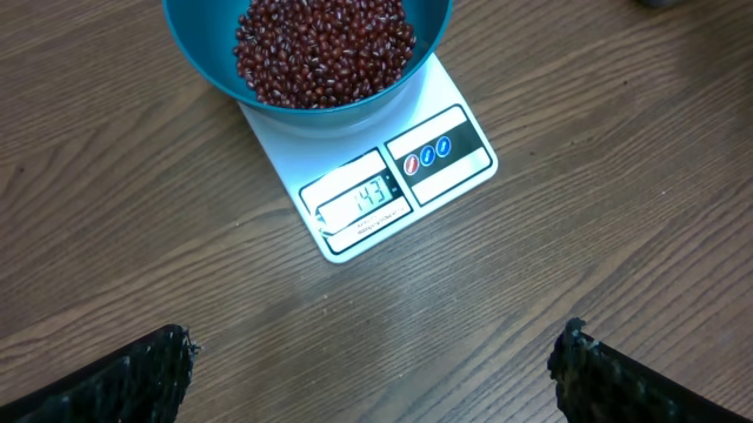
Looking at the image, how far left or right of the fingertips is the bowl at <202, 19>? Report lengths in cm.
Just about 11.3 cm left.
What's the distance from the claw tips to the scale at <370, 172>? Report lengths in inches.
approx 8.0 in
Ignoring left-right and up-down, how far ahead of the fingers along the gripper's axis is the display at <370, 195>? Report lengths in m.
Estimated 0.192 m.
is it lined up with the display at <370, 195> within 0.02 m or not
No.
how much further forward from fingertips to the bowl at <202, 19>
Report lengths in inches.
Looks like 8.1 in.
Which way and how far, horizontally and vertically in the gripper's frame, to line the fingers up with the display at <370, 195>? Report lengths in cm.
The gripper should go 0.6 cm left and 4.3 cm down.
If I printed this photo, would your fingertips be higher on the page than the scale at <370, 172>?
No.
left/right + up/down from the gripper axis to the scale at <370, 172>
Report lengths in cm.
The alignment correction needed for the scale at <370, 172> in gripper coordinates is 0.6 cm left and 2.7 cm down.
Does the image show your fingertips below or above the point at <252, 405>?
The fingertips appear above the point at <252, 405> in the image.
